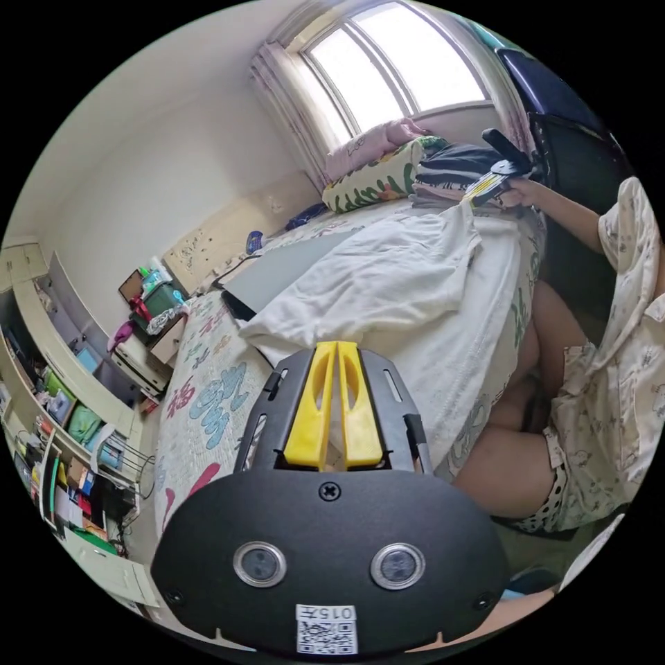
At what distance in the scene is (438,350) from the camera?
0.216m

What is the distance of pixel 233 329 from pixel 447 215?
72.1cm

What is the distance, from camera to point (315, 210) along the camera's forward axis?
2159 mm

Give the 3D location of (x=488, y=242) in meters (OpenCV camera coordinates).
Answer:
(0.326, -0.206, 0.306)

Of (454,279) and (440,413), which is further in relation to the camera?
(454,279)

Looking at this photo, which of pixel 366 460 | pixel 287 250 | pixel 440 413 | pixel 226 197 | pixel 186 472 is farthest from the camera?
pixel 226 197

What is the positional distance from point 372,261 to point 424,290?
0.460ft

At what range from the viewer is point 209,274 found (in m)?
1.943

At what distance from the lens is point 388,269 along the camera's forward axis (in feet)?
1.076

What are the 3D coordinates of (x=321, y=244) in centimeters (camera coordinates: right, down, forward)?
(-6.1, -41.7, 79.6)

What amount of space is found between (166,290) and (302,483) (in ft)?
8.191

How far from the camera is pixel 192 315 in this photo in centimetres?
128.8

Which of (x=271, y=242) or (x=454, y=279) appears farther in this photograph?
(x=271, y=242)

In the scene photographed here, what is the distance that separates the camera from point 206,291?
174.3 centimetres

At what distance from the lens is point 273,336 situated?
38.3 centimetres

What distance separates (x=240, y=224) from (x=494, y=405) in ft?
9.481

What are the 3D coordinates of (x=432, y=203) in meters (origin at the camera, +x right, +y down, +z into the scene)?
(0.425, -0.598, 0.666)

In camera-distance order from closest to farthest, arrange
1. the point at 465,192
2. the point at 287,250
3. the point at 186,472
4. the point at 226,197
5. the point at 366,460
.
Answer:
the point at 366,460, the point at 186,472, the point at 465,192, the point at 287,250, the point at 226,197

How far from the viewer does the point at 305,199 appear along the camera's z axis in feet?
7.876

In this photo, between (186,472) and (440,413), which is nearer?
(440,413)

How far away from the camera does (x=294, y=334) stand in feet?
1.155

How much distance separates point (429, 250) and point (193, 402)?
647 millimetres

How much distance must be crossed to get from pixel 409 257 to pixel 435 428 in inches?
12.05
